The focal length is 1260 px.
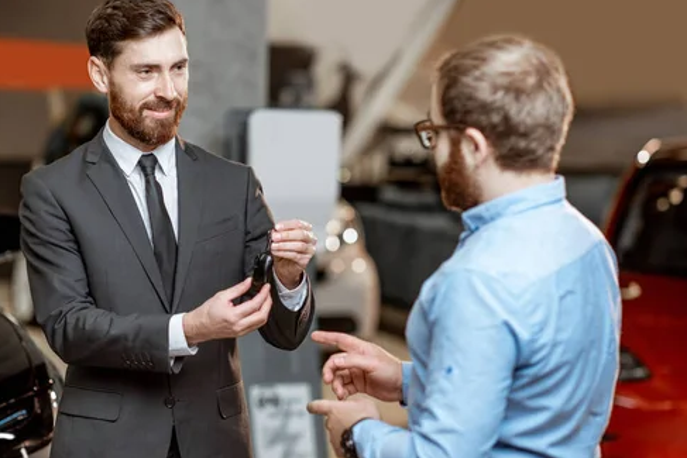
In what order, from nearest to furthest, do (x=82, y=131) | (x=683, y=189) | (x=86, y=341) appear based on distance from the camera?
(x=86, y=341), (x=683, y=189), (x=82, y=131)

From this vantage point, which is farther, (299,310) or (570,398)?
(299,310)

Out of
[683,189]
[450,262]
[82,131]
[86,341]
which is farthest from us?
[82,131]

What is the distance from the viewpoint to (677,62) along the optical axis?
21120mm

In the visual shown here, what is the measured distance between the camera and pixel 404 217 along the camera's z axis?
1119 centimetres

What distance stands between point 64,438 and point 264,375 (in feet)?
6.76

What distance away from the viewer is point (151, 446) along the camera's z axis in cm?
244

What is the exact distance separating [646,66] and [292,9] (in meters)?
9.94

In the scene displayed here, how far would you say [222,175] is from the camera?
2.53 m

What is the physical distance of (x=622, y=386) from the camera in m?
4.40

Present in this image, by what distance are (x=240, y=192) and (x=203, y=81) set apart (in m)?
1.86

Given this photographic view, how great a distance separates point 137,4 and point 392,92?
12660mm

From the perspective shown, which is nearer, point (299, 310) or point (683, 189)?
point (299, 310)

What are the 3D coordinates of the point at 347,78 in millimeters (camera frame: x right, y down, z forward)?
(48, -1717, 14376)

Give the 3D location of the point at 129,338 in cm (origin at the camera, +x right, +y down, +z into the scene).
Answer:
(-39, 20, 229)

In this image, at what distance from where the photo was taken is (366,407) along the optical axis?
6.81 ft

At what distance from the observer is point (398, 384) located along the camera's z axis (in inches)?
88.4

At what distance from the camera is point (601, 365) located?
199cm

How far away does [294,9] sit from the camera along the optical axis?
42.8 ft

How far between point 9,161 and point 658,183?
824 cm

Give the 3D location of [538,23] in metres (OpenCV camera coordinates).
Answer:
(2.94, -3.11, 19.16)

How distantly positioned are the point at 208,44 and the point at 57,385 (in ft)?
5.01

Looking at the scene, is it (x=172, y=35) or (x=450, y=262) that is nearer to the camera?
(x=450, y=262)
